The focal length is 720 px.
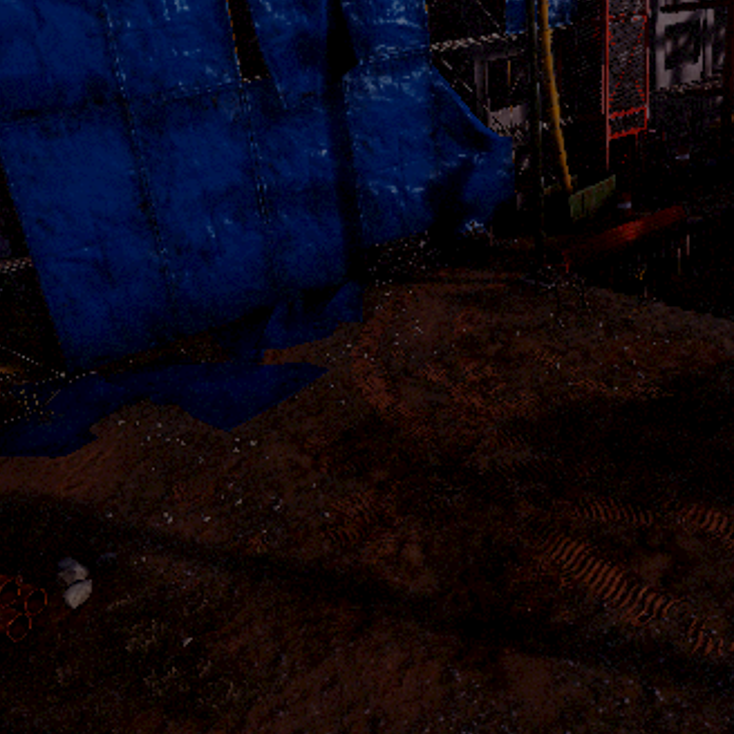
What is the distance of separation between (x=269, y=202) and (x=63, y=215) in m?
7.09

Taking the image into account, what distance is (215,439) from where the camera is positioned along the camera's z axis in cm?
1815

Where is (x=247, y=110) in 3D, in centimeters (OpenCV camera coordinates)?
(-413, -875, 2373)

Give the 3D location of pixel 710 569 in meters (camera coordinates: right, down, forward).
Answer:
(5.65, 3.32, 12.44)

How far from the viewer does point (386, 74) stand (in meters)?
26.3

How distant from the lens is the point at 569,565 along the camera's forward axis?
1276 cm

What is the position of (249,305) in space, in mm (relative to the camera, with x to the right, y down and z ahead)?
(-4377, -2300, 25981)

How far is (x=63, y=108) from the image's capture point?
20.6 m

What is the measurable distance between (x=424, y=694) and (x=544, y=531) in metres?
4.17

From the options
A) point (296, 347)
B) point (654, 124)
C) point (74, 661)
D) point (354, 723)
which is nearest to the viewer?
point (354, 723)

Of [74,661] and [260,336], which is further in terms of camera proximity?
[260,336]

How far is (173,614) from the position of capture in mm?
12724

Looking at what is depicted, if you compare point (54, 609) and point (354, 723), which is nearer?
point (354, 723)

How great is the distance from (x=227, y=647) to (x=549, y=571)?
5.56 meters

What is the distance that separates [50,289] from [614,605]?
18271 millimetres

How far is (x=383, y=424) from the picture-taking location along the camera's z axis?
17.9 m

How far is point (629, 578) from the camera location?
1231 cm

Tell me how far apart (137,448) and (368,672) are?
9567mm

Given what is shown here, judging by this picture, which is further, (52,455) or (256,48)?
(256,48)

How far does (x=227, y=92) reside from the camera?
2317 centimetres

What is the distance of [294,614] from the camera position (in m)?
12.4

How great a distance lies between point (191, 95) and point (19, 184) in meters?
6.11

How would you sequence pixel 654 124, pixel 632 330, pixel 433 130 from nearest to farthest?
pixel 632 330, pixel 433 130, pixel 654 124
